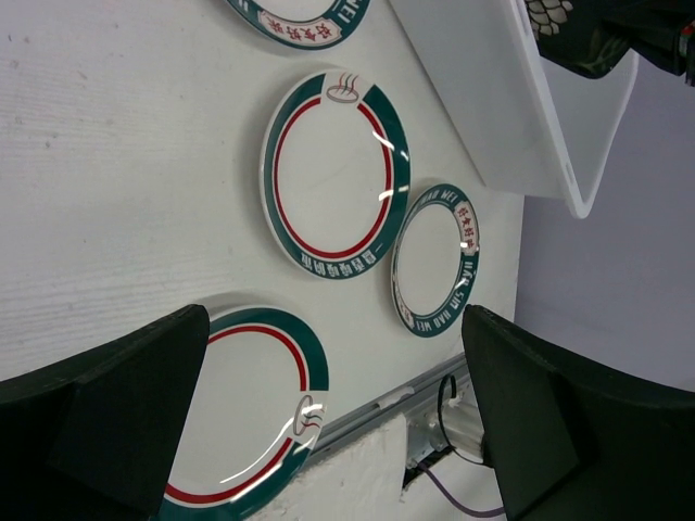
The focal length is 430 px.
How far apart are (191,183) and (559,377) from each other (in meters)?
0.298

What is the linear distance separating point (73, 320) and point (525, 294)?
0.771m

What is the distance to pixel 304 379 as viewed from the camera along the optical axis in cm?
42.2

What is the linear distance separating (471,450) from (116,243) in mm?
515

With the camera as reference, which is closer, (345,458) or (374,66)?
(374,66)

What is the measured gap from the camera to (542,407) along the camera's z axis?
0.089 m

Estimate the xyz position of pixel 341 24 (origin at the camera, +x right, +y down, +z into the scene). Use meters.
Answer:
(-0.008, -0.219, 0.381)

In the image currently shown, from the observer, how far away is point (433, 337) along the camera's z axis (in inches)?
22.17

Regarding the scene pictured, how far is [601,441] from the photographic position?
0.068m

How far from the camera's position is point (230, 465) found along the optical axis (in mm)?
380

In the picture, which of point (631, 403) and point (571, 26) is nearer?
point (631, 403)

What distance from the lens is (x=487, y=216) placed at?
0.671 metres

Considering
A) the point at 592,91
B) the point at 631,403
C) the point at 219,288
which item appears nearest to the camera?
the point at 631,403

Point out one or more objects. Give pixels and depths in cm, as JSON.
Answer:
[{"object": "metal rail", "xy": [380, 407], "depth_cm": 53.8}]

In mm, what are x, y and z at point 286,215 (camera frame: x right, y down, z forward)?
(-58, -46, 385)

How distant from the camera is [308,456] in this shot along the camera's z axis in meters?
0.461

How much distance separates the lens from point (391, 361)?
538 millimetres

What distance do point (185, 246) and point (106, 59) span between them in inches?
5.24
